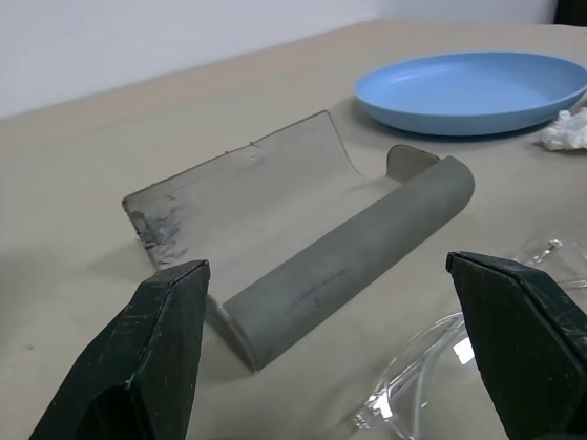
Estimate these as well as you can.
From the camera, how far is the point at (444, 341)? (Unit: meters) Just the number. 0.160
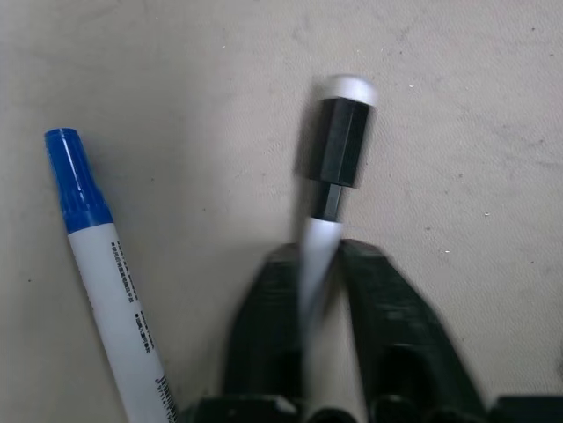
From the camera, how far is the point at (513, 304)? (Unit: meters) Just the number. 0.109
